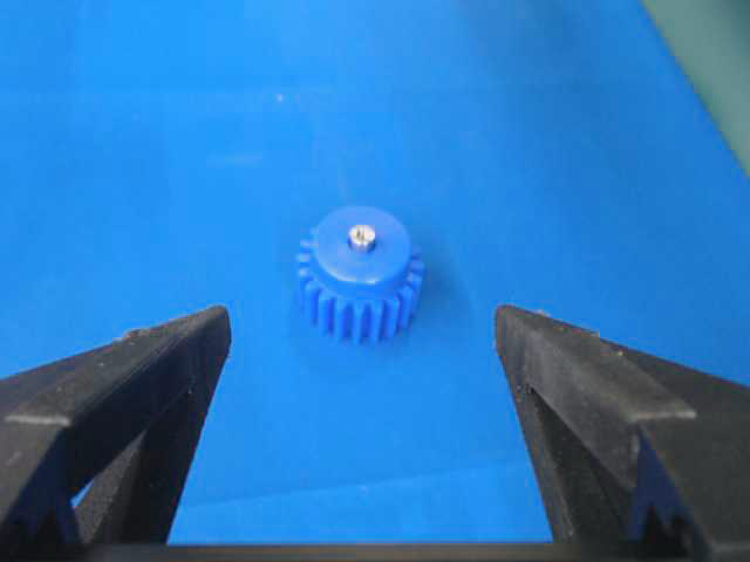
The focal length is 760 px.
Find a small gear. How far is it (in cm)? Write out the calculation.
Pixel: (360, 268)
Edge pixels: (360, 207), (360, 341)
Apparent size = 341 - 207 = 134 px
True size ~ 6.7 cm
Depth = focal length * true size / apparent size = 760 * 6.7 / 134 = 38.0 cm
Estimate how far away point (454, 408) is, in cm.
37.0
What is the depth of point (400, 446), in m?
0.356
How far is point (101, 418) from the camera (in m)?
0.097
